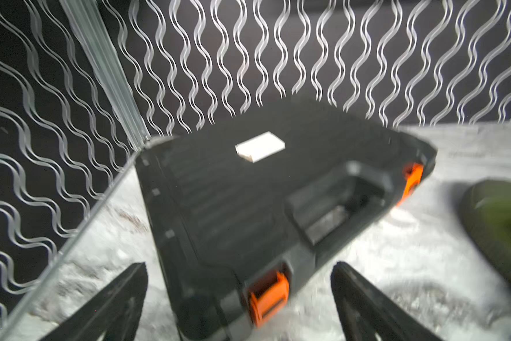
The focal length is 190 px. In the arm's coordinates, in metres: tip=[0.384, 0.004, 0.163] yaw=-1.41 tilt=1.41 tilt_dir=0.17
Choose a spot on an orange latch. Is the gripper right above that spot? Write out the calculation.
Orange latch: pixel (270, 302)
Spot straight below the gripper: (246, 324)
Gap right in the picture ≈ 0.020 m
Gap up in the picture ≈ 0.021 m
Picture right, in the arm's axes = (cos(yaw), sin(yaw)) = (cos(-1.41), sin(-1.41)) = (0.160, -0.987)
Picture up, in the arm's axes = (-sin(yaw), cos(yaw)) = (0.987, 0.160)
Move = gap right × picture right + gap up × picture up = 0.020 × (0.160, -0.987) + 0.021 × (0.987, 0.160) = (0.024, -0.016) m
Goal = tip + move = (0.384, 0.004) + (0.024, -0.016) = (0.408, -0.012) m
Length of the move = √(0.024² + (-0.016)²) = 0.029 m
Lined up (within 0.02 m)? 0.029 ≥ 0.02, so no
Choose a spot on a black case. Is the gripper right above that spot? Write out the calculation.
Black case: pixel (233, 213)
Spot straight below the gripper: (246, 324)
Gap right in the picture ≈ -0.011 m
Gap up in the picture ≈ 0.089 m
Picture right, in the arm's axes = (cos(yaw), sin(yaw)) = (cos(-1.41), sin(-1.41)) = (0.160, -0.987)
Picture up, in the arm's axes = (-sin(yaw), cos(yaw)) = (0.987, 0.160)
Move = gap right × picture right + gap up × picture up = -0.011 × (0.160, -0.987) + 0.089 × (0.987, 0.160) = (0.086, 0.025) m
Goal = tip + move = (0.384, 0.004) + (0.086, 0.025) = (0.470, 0.029) m
Length of the move = √(0.086² + 0.025²) = 0.090 m
Lined up (within 0.02 m)? 0.090 ≥ 0.02, so no
